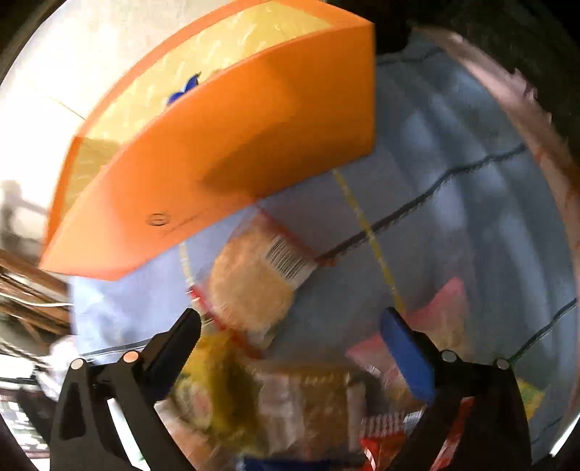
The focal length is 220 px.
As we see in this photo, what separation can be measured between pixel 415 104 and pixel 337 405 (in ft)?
0.835

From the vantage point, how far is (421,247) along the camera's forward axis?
0.440 ft

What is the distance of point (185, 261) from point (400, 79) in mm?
283

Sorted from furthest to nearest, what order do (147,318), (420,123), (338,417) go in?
(147,318)
(420,123)
(338,417)

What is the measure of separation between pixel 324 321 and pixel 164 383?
0.109 metres

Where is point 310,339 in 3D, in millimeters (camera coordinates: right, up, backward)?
(13, -65, -146)

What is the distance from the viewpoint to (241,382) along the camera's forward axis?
0.469 feet

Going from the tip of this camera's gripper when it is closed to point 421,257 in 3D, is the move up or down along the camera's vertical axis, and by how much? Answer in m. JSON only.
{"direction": "up", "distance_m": 0.029}

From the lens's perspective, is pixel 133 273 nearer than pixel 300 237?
No

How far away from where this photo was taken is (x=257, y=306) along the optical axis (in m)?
0.153

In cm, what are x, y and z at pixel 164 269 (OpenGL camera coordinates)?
(-13.2, -2.5, -20.6)

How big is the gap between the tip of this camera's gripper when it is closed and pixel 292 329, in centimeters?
3.2

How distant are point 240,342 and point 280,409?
2.34 inches

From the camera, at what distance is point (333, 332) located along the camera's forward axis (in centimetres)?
14.2

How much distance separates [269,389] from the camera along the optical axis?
13.6 cm

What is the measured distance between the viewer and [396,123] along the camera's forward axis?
157mm

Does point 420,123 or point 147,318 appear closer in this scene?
point 420,123

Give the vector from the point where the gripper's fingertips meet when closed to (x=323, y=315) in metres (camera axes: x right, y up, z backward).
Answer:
(0.021, -0.011, -0.018)

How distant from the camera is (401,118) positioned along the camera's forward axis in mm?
156

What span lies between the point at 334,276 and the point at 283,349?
2.51 inches

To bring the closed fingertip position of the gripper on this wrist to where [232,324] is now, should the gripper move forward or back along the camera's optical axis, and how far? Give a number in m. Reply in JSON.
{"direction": "forward", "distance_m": 0.027}

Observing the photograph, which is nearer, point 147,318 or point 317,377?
point 317,377

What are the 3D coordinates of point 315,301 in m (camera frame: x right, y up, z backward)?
(0.017, -0.039, -0.152)

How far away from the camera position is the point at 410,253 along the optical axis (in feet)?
0.445

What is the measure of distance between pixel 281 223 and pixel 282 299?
5.8cm

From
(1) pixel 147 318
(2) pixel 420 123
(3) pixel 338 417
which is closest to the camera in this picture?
(3) pixel 338 417

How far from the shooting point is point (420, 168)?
0.483ft
